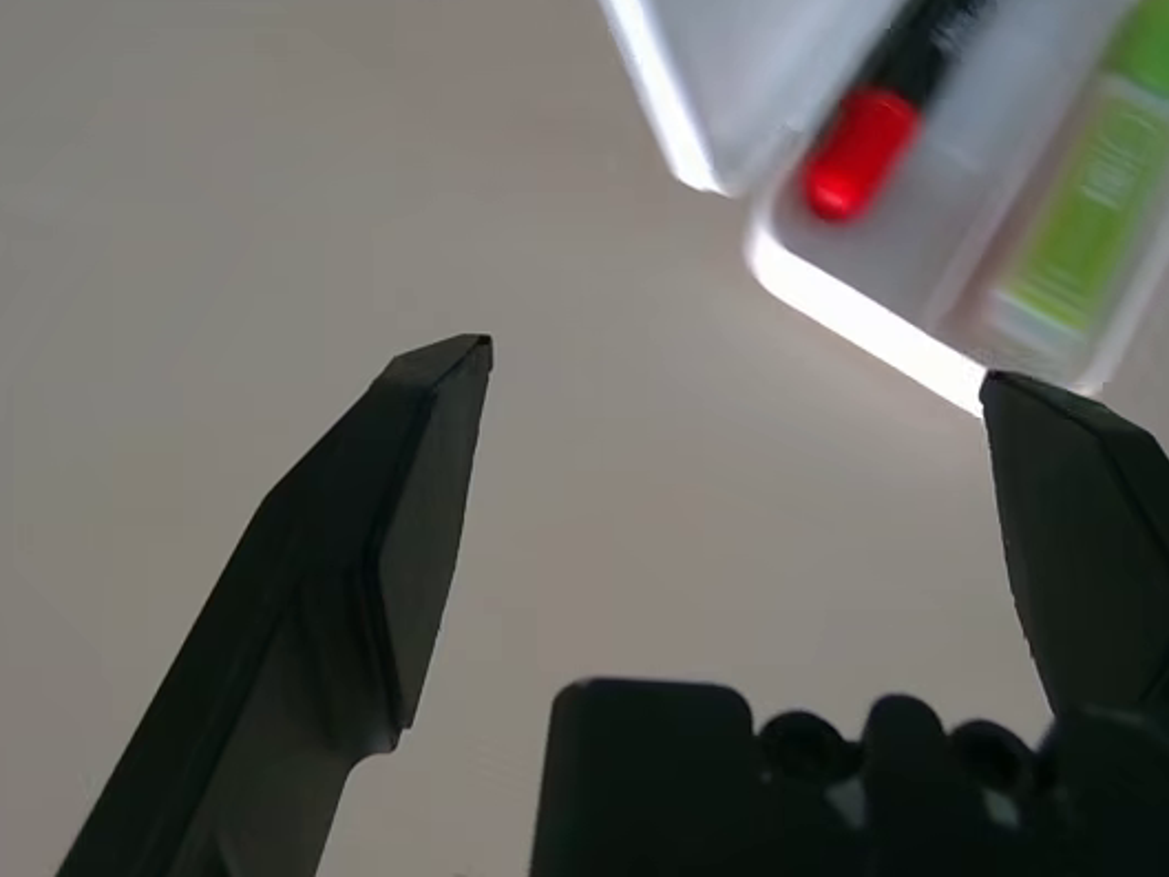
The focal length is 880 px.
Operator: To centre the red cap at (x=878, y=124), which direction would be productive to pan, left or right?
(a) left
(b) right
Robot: (b)
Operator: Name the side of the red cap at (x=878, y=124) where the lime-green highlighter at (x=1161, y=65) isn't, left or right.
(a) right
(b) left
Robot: (b)
